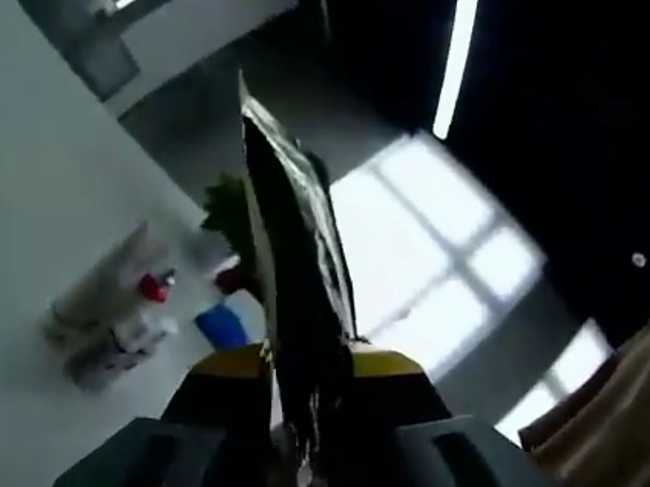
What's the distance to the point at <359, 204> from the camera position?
101.1 in
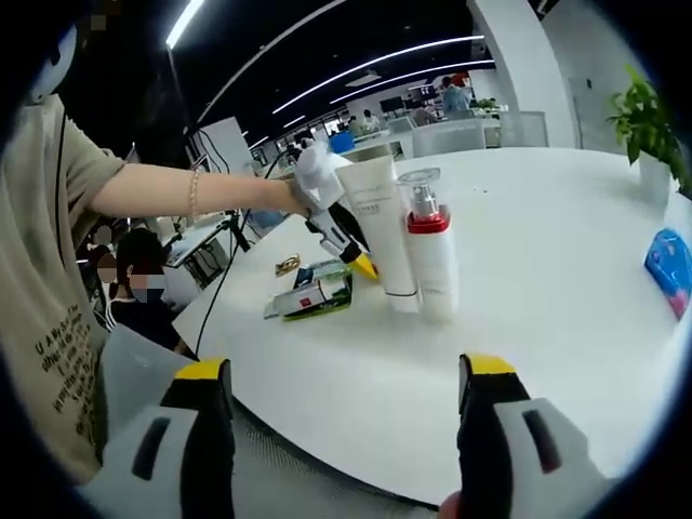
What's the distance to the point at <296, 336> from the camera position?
12.2 in
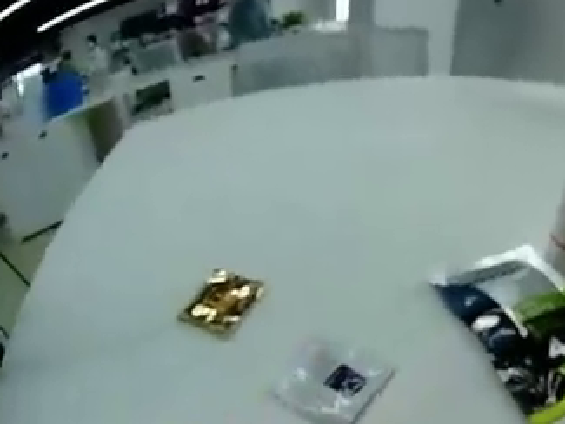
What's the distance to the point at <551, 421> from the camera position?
5.9 in
